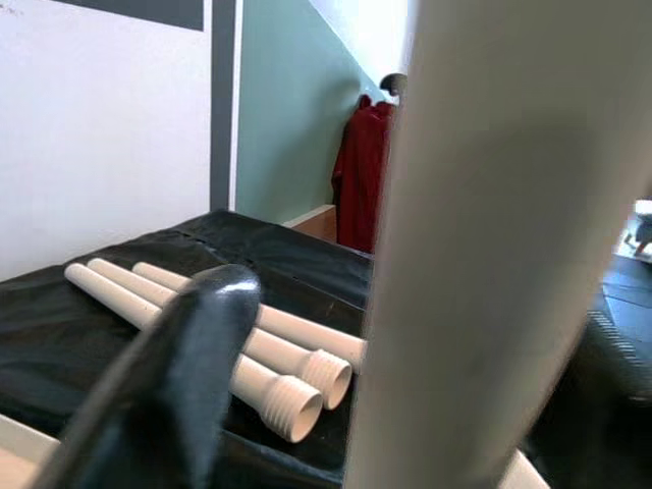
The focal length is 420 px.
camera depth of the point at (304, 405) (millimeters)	351
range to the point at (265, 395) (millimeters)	362
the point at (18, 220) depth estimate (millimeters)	612
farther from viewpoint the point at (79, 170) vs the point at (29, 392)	point at (79, 170)
